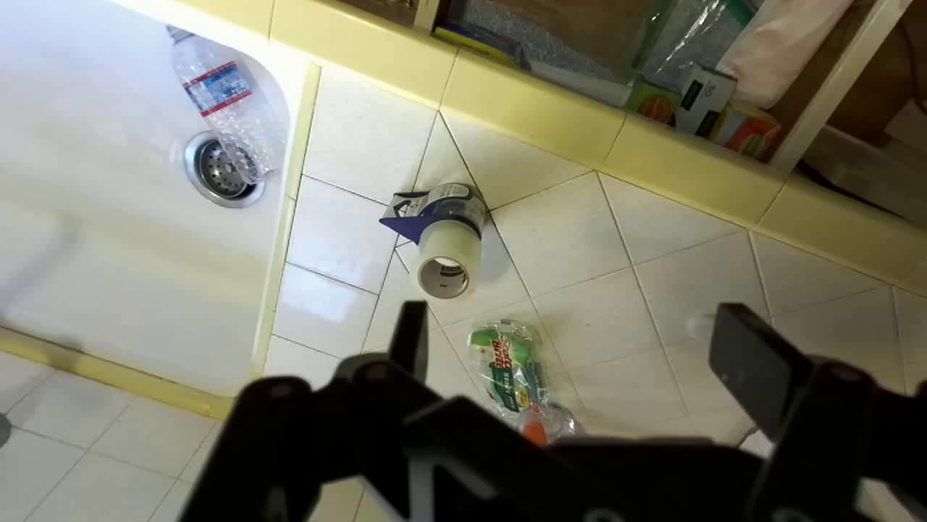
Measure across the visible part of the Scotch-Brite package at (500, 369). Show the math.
Physical size ~ 6.9 cm
Endpoints: (478, 375), (536, 360)
Size in pixels = sqrt((536 - 478)**2 + (375 - 360)**2) = 60 px
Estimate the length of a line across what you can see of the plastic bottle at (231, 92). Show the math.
Physical size ~ 7.4 cm
Endpoints: (199, 112), (253, 79)
Size in pixels = sqrt((253 - 199)**2 + (112 - 79)**2) = 63 px
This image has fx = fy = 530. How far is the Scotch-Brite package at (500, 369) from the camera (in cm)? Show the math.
Distance from the camera = focal length * physical size / size in pixels = 530 * 6.9 / 60 = 61.0 cm
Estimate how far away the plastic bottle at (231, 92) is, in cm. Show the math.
Distance from the camera = focal length * physical size / size in pixels = 530 * 7.4 / 63 = 62.3 cm
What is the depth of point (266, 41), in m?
0.46
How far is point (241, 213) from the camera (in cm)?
77.3
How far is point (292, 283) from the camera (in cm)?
59.8
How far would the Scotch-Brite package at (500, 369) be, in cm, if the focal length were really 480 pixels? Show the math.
Distance from the camera = focal length * physical size / size in pixels = 480 * 6.9 / 60 = 55.2 cm
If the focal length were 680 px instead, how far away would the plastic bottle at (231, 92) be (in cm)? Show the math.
Distance from the camera = focal length * physical size / size in pixels = 680 * 7.4 / 63 = 79.9 cm
